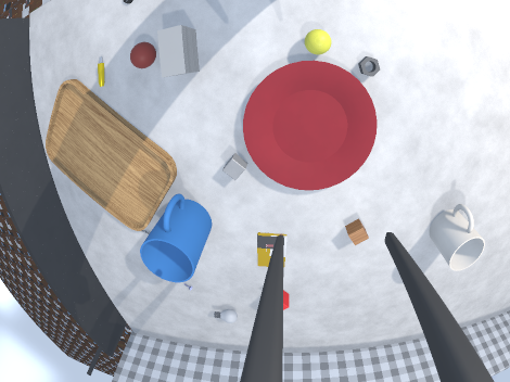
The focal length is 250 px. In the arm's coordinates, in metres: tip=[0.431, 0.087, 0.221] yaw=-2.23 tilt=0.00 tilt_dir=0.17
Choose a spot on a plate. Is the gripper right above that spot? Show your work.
Plate: at (309, 125)
Going straight down, the gripper lands at: (306, 129)
Gap right in the picture ≈ 0.005 m
Gap up in the picture ≈ 0.006 m
Picture right, in the arm's axes = (cos(yaw), sin(yaw)) = (cos(-2.23), sin(-2.23)) = (-0.612, -0.790)
Picture up, in the arm's axes = (-sin(yaw), cos(yaw)) = (0.790, -0.612)
Move = gap right × picture right + gap up × picture up = 0.005 × (-0.612, -0.790) + 0.006 × (0.790, -0.612) = (0.002, -0.008) m
Goal = tip + move = (0.431, 0.087) + (0.002, -0.008) = (0.433, 0.079) m
Distance to move = √(0.002² + (-0.008)²) = 0.008 m
Lined up (within 0.02 m)? 0.008 < 0.02, so yes
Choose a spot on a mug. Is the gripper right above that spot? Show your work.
Mug: at (179, 233)
Going straight down, the gripper lands at: (306, 129)
Gap right in the picture ≈ -0.183 m
Gap up in the picture ≈ -0.128 m
Picture right, in the arm's axes = (cos(yaw), sin(yaw)) = (cos(-2.23), sin(-2.23)) = (-0.612, -0.790)
Picture up, in the arm's axes = (-sin(yaw), cos(yaw)) = (0.790, -0.612)
Move = gap right × picture right + gap up × picture up = -0.183 × (-0.612, -0.790) + (-0.128) × (0.790, -0.612) = (0.011, 0.223) m
Goal = tip + move = (0.431, 0.087) + (0.011, 0.223) = (0.442, 0.310) m
Distance to move = √(0.011² + 0.223²) = 0.223 m
Lined up (within 0.02 m)? 0.223 ≥ 0.02, so no
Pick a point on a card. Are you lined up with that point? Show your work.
Card: at (267, 246)
Going straight down, the gripper lands at: (306, 129)
Gap right in the picture ≈ -0.063 m
Gap up in the picture ≈ -0.222 m
Picture right, in the arm's axes = (cos(yaw), sin(yaw)) = (cos(-2.23), sin(-2.23)) = (-0.612, -0.790)
Picture up, in the arm's axes = (-sin(yaw), cos(yaw)) = (0.790, -0.612)
Move = gap right × picture right + gap up × picture up = -0.063 × (-0.612, -0.790) + (-0.222) × (0.790, -0.612) = (-0.137, 0.186) m
Goal = tip + move = (0.431, 0.087) + (-0.137, 0.186) = (0.294, 0.273) m
Distance to move = √((-0.137)² + 0.186²) = 0.231 m
Lined up (within 0.02 m)? 0.231 ≥ 0.02, so no
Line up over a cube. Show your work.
Cube: at (234, 166)
Going straight down, the gripper lands at: (306, 129)
Gap right in the picture ≈ -0.103 m
Gap up in the picture ≈ -0.050 m
Picture right, in the arm's axes = (cos(yaw), sin(yaw)) = (cos(-2.23), sin(-2.23)) = (-0.612, -0.790)
Picture up, in the arm's axes = (-sin(yaw), cos(yaw)) = (0.790, -0.612)
Move = gap right × picture right + gap up × picture up = -0.103 × (-0.612, -0.790) + (-0.050) × (0.790, -0.612) = (0.024, 0.112) m
Goal = tip + move = (0.431, 0.087) + (0.024, 0.112) = (0.455, 0.199) m
Distance to move = √(0.024² + 0.112²) = 0.115 m
Already lined up (within 0.02 m)? 0.115 ≥ 0.02, so no
